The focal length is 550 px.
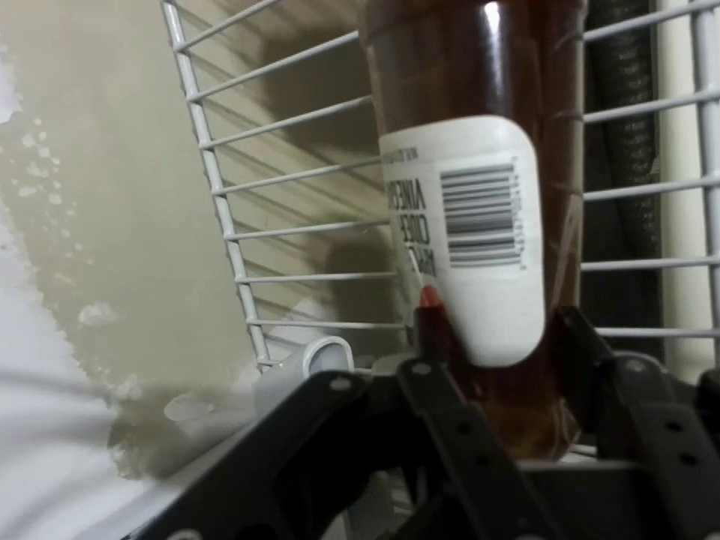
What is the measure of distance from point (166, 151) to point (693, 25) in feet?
0.86

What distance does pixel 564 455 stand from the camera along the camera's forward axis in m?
0.16

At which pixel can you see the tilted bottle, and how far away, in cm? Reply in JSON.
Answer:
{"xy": [474, 217], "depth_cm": 14.2}

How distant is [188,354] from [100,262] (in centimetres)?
7.0

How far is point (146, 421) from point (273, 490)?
0.24 m

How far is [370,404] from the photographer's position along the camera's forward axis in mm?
120

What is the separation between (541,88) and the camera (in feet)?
0.44

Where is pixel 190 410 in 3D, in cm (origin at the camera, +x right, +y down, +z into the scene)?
(-9.6, 8.1, 32.3)

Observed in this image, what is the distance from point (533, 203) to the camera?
14.0 cm

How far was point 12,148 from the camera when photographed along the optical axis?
265mm

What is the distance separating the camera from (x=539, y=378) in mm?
154

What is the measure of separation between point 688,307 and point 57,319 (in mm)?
341

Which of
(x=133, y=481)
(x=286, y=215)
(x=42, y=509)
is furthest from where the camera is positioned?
(x=286, y=215)

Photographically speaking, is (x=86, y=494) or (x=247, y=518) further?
(x=86, y=494)

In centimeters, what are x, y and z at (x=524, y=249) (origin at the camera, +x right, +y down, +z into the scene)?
(4.3, -0.5, 14.2)

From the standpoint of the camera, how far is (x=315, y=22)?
387 millimetres

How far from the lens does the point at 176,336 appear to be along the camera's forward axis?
318 mm

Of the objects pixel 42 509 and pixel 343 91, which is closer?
pixel 42 509
